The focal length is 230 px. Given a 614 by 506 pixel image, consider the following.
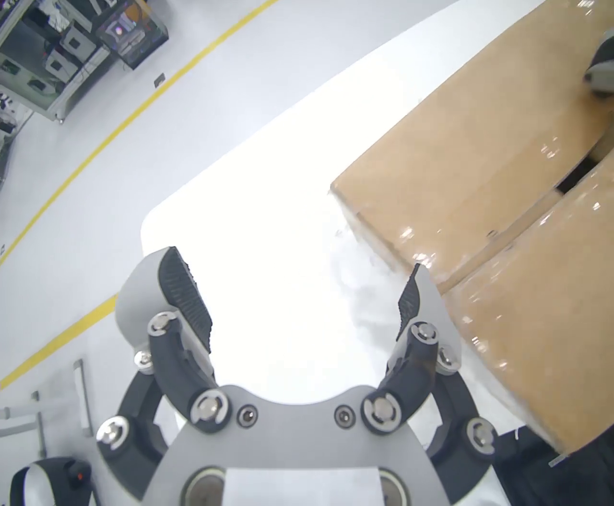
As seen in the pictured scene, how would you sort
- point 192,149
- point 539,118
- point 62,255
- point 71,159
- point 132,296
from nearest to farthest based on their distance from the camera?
point 132,296
point 539,118
point 192,149
point 62,255
point 71,159

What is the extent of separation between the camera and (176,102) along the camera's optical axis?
5.542ft

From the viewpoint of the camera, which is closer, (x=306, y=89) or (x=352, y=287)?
(x=352, y=287)

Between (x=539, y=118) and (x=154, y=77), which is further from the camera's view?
(x=154, y=77)

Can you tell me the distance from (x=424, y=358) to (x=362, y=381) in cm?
27.1

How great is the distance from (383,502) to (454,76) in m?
0.26

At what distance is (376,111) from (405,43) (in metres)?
0.15

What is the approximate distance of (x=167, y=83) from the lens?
179.8 cm

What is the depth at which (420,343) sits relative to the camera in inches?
3.07

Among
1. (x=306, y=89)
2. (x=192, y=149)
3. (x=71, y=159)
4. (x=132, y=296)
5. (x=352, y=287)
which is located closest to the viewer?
(x=132, y=296)

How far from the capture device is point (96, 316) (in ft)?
4.77

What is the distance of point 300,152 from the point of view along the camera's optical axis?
413mm

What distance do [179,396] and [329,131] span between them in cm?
43.5

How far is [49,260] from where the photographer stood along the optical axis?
183.4 cm

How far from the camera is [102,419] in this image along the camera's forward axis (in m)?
1.25

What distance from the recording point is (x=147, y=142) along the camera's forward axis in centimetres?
169.5

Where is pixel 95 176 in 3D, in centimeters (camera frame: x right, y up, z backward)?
(-174.5, 67.7, -186.0)

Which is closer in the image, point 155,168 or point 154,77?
point 155,168

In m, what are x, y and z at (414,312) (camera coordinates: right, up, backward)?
(0.049, -0.024, -0.096)

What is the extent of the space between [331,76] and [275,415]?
158.4 cm

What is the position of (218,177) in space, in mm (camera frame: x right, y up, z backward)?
(-167, 163, -472)

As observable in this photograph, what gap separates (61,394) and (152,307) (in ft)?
7.46

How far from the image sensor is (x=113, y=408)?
1.24 m
